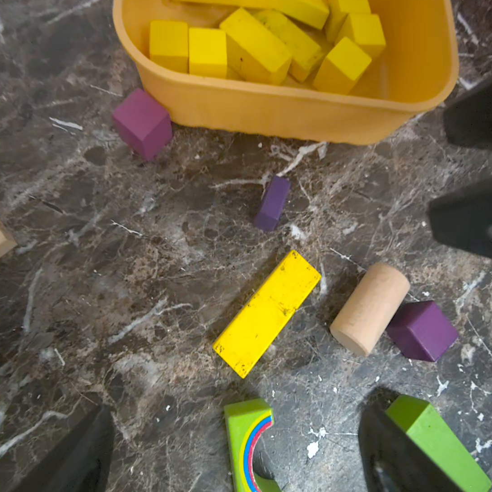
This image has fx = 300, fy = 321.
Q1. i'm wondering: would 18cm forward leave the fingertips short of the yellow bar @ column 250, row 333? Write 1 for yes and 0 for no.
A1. 0

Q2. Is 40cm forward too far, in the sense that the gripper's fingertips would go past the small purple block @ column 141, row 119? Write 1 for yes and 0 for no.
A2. 1

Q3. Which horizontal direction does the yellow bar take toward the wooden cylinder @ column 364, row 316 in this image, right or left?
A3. right

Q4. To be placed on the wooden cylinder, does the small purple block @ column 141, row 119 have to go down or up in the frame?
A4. down

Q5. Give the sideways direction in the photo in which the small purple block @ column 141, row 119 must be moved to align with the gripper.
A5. right

